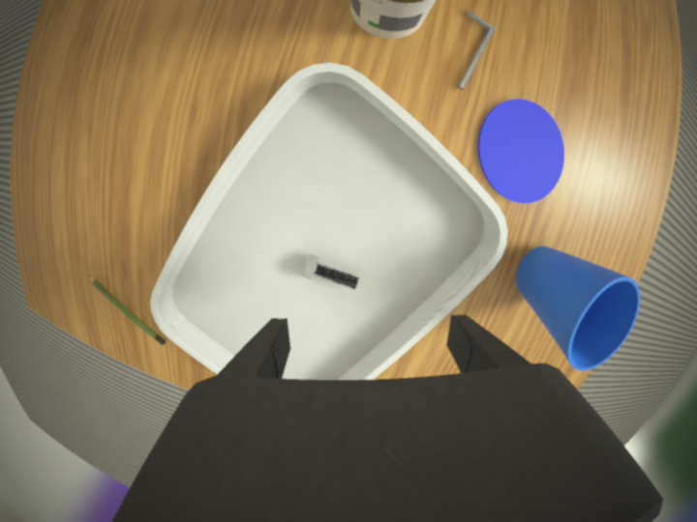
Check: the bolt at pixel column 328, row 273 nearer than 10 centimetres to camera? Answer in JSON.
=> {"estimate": false}
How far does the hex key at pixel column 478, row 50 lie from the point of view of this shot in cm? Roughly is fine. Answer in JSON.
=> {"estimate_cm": 18}
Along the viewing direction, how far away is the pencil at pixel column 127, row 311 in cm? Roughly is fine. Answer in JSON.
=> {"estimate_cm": 27}
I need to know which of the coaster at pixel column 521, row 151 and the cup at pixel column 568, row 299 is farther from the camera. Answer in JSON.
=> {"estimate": "coaster"}
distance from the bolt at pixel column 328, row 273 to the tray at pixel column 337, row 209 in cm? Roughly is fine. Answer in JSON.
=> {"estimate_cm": 5}
